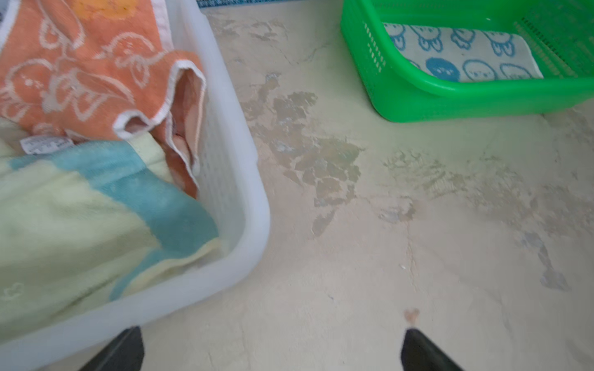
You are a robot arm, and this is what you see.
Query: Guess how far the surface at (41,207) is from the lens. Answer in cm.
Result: 16.8 cm
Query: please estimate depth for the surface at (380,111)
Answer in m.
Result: 0.348 m
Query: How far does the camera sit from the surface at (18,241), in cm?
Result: 16.8 cm
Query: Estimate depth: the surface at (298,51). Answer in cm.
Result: 37.9 cm
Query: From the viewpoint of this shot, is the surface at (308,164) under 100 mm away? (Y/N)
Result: N
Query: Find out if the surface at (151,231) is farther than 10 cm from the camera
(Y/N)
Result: Y
